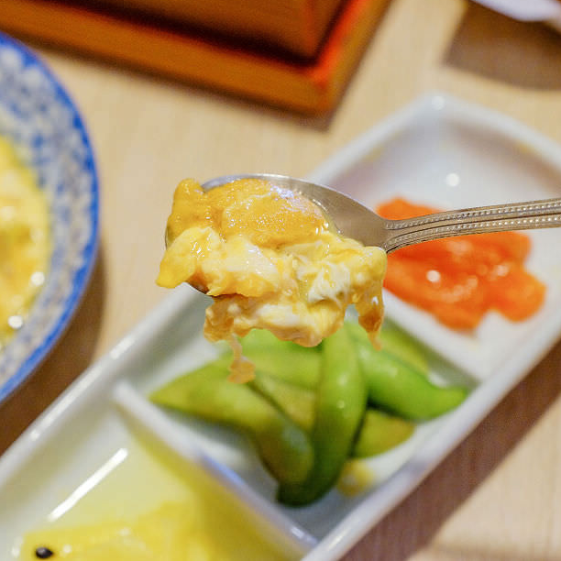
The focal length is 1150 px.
Grasp planning: width of the edamame pod @ [332, 420], in inches?

0.5 in.

What depth would a depth sensor at the camera report for the edamame pod @ [332, 420], in inches?

12.8 in.

How long is the orange pickled vegetable in reality, in inches?

1.9 in.

what is distance of the orange pickled vegetable to the camera
Answer in inches.

14.1 in.

